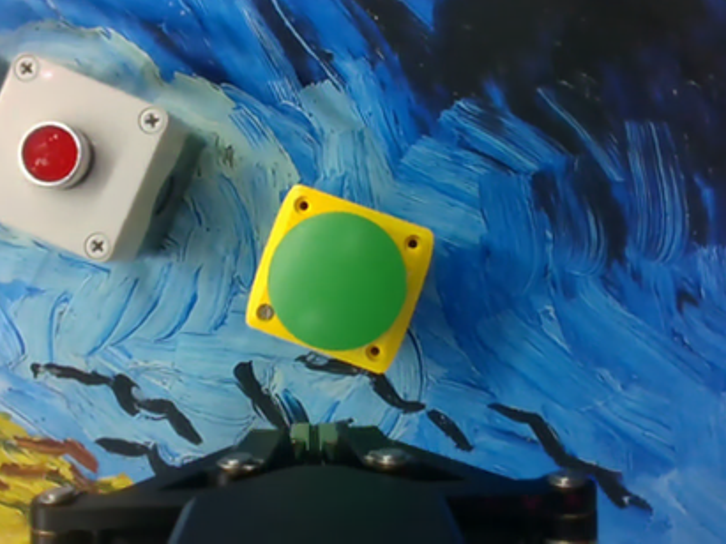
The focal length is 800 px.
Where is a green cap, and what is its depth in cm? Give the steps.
Position in the image: (336, 271)
Opposite edges: (337, 212), (337, 350)
Size in pixels = 350 - 212 = 138 px
Real size: about 5.9 cm
Depth = focal length * real size / size in pixels = 800 * 5.9 / 138 = 34.2 cm
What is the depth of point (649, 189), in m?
0.42
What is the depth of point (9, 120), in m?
0.35
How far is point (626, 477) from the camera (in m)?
0.42
